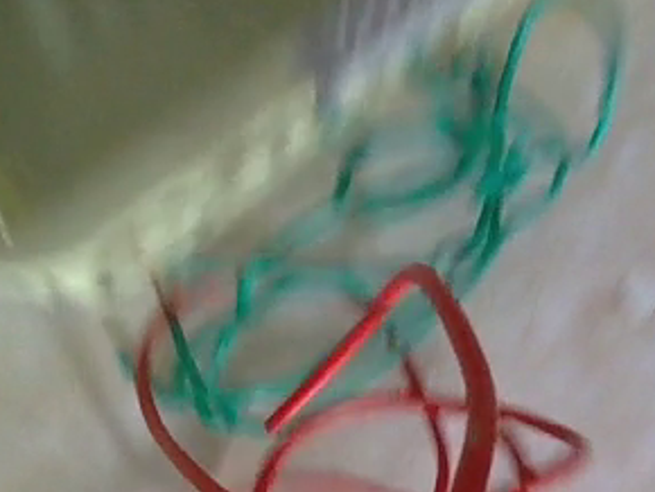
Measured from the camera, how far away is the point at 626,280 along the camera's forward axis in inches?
9.20

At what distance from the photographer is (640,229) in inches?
9.35

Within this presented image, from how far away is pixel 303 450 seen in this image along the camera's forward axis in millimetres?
221

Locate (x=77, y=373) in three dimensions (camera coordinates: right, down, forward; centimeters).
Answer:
(-6.1, 3.2, 22.5)

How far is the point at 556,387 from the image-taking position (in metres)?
0.23

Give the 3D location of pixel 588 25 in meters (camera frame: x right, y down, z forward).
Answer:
(0.074, -0.061, 0.252)

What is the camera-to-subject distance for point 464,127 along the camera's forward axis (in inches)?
9.58

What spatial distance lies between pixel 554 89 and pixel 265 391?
114 mm

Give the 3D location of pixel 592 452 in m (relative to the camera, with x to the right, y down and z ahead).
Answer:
(0.069, 0.054, 0.222)

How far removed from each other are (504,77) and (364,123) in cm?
4.1

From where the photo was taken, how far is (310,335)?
0.750 ft

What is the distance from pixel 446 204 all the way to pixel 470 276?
2.0cm

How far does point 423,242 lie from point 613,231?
0.05 m

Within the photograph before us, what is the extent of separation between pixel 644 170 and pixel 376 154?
74mm

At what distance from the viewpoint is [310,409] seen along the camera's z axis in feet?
0.73

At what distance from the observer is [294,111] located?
0.513ft

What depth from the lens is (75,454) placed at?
0.22m

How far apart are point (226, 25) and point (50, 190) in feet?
0.21
